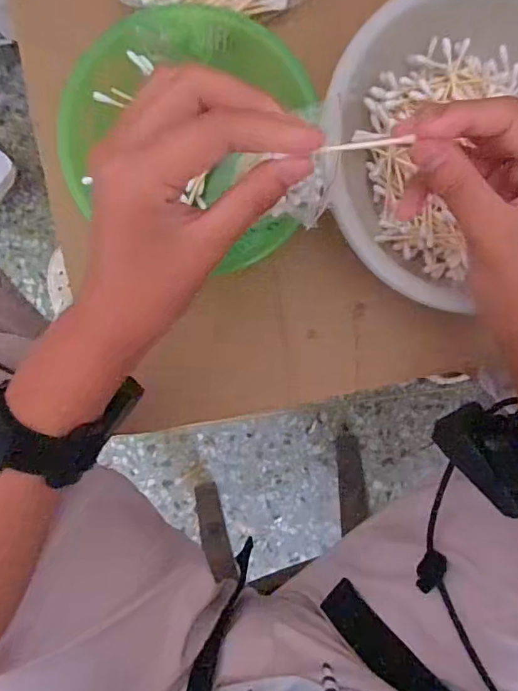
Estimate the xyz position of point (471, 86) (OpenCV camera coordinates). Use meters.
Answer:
(0.143, -0.172, 0.316)

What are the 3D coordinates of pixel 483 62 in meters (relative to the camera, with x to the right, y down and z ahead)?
(0.154, -0.193, 0.324)

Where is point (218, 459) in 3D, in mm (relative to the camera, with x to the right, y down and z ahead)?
(-63, 190, 801)

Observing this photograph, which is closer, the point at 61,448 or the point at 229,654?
the point at 61,448

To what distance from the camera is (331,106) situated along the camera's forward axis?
0.924 feet

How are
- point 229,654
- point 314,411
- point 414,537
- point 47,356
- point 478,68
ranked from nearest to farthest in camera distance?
1. point 47,356
2. point 478,68
3. point 229,654
4. point 414,537
5. point 314,411

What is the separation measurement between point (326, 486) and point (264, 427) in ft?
0.475

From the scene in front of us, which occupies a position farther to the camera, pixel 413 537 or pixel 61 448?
pixel 413 537

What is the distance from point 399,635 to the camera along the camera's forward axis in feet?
1.214

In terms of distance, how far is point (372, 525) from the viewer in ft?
1.469

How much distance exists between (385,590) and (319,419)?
412 mm

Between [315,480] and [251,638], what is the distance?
449 millimetres

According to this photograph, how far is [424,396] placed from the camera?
78.8 cm

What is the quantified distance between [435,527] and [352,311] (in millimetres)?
181

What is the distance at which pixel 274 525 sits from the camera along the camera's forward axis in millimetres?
797

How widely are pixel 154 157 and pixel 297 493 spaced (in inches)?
27.55

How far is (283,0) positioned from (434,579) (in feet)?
1.412

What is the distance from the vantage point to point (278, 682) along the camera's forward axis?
0.328 meters

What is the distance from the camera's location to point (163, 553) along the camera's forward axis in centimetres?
39.7

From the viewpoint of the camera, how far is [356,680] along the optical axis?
351 millimetres

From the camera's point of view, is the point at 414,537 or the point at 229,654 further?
the point at 414,537

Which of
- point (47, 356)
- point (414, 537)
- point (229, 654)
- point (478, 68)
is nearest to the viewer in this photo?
point (47, 356)

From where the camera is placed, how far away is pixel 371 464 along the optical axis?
2.635 feet
